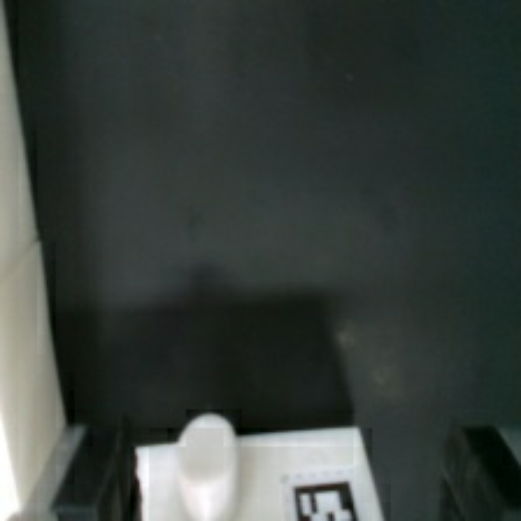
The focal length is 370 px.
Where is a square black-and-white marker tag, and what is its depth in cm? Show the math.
Location: (326, 494)
Opposite edges: (284, 495), (350, 495)
Apparent size = 350 - 284 = 66 px
Real size ≈ 2.3 cm
Depth = focal length · real size / apparent size = 370 · 2.3 / 66 = 12.9 cm
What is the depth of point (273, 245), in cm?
13.1
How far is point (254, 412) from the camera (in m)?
0.145
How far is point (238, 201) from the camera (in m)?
0.126
